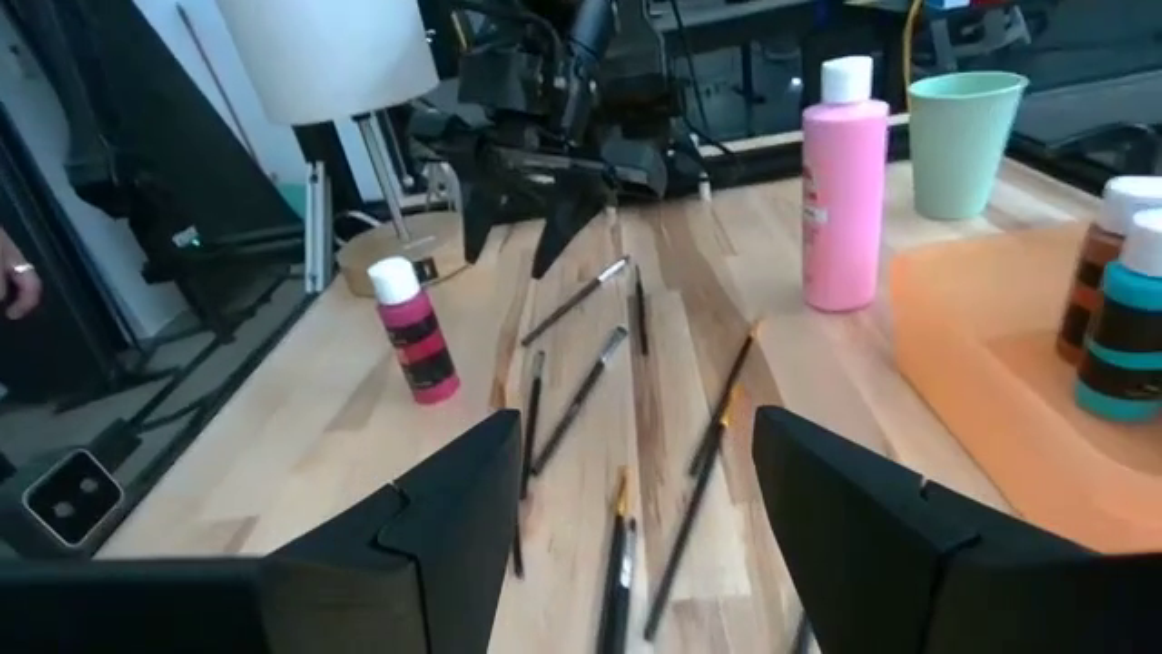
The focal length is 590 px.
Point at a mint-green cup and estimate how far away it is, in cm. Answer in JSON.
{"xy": [966, 102], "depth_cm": 44.6}
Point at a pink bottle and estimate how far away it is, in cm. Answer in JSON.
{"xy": [845, 120], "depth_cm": 34.9}
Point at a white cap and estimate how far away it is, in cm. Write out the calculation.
Position in the image: (848, 69)
Edges: (821, 79), (872, 79)
Size in the image = 872 - 821 = 51 px
Actual size ≈ 2.9 cm
Depth = focal length · actual size / size in the image = 590 · 2.9 / 51 = 33.5 cm
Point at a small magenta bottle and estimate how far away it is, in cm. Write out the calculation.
Position in the image: (409, 320)
Edges: (385, 261), (441, 401)
Size in the image = √((441 - 385)² + (401 - 261)²) = 151 px
Actual size ≈ 10.3 cm
Depth = focal length · actual size / size in the image = 590 · 10.3 / 151 = 40.2 cm
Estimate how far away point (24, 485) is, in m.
0.309
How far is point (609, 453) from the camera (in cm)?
33.4
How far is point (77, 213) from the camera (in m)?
2.229
